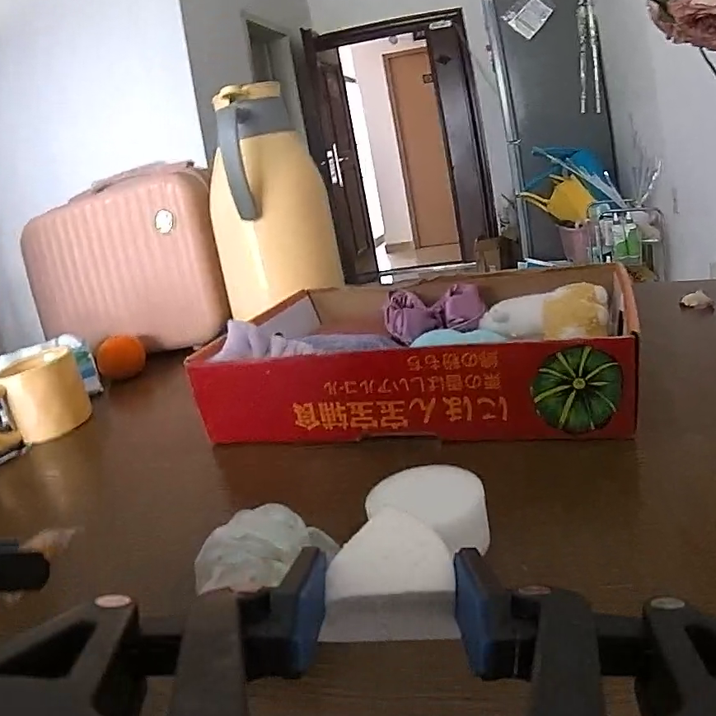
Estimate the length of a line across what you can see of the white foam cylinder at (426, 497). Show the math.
Physical span ≈ 5.8 cm
Edges: (384, 479), (489, 524)
Span in the image = √((489 − 384)² + (524 − 479)²) = 114 px
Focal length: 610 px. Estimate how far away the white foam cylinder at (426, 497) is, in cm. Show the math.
Depth = focal length × physical span / span in the image = 610 × 5.8 / 114 = 31.0 cm
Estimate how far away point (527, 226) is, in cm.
305.3
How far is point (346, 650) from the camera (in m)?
0.25
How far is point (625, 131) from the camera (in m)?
2.39
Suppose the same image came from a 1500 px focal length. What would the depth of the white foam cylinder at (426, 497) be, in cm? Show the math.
Depth = focal length × physical span / span in the image = 1500 × 5.8 / 114 = 76.3 cm
